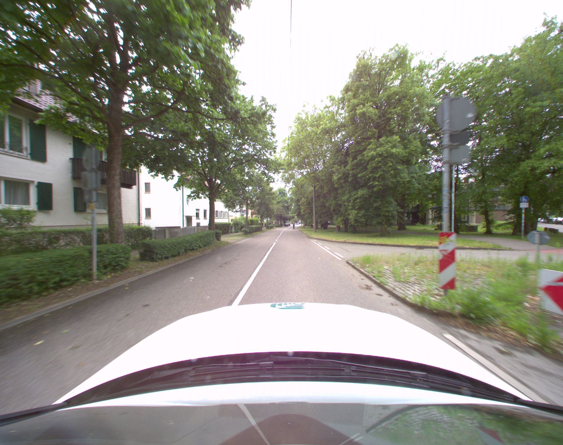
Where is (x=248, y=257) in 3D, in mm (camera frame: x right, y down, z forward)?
(-1471, 1554, 9622)

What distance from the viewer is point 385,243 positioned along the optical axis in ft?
45.2

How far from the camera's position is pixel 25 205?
405 inches

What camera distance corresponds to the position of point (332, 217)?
112 ft

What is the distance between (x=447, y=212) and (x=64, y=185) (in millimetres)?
29408

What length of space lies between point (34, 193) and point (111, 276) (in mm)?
8945

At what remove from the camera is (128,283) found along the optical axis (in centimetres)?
574

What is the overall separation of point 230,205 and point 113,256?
21.2m

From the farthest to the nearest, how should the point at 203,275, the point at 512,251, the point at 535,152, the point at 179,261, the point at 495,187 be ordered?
the point at 495,187 → the point at 535,152 → the point at 512,251 → the point at 179,261 → the point at 203,275

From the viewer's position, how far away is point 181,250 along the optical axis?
31.0ft

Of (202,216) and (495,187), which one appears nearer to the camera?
(495,187)

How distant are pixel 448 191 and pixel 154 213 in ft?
96.7

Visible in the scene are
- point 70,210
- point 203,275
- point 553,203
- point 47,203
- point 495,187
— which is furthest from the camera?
point 495,187

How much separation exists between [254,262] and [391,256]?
4.98m

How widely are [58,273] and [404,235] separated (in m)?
21.3

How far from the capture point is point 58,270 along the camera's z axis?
452 cm

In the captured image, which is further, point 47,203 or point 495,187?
point 495,187

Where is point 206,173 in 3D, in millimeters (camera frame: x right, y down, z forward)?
(-5149, -3291, 14628)

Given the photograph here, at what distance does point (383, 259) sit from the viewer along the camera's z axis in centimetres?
747

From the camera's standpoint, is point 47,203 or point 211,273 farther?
point 47,203

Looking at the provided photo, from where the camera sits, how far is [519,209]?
16404 mm

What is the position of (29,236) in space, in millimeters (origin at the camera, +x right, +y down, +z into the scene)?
(-9053, 492, 7799)

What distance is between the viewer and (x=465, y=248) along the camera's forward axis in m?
11.3
